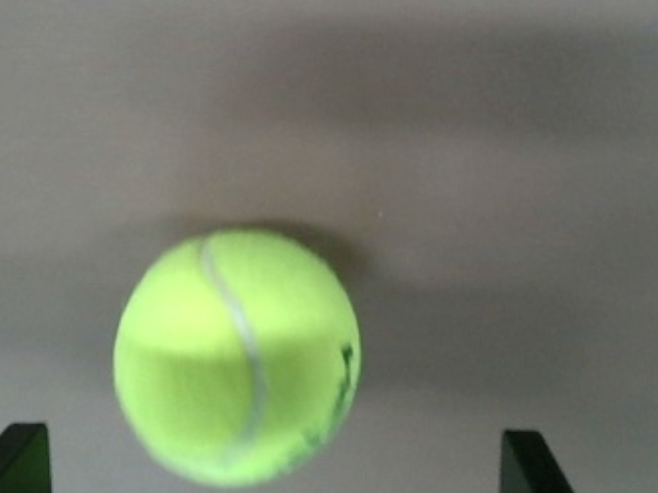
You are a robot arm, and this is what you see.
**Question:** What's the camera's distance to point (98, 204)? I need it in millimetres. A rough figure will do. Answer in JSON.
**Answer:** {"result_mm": 200}

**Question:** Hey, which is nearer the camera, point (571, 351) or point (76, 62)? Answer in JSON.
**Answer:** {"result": "point (76, 62)"}

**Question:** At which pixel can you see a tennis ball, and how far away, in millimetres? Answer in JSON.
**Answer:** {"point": [238, 359], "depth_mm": 172}

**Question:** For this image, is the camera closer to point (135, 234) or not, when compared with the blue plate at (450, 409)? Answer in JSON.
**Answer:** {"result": null}

